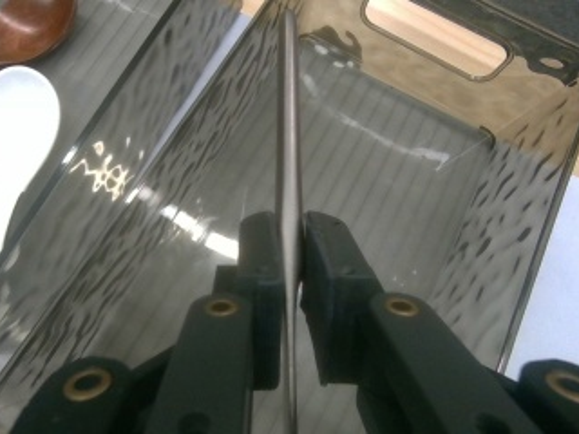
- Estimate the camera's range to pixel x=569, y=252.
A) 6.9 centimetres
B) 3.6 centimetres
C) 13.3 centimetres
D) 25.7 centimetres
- D
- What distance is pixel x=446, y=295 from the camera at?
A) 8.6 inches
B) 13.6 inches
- A
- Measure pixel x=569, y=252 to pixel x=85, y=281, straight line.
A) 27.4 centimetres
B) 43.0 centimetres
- A
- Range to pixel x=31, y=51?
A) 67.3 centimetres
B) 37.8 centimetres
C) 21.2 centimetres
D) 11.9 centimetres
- C
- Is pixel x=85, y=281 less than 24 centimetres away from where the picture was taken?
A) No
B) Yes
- B
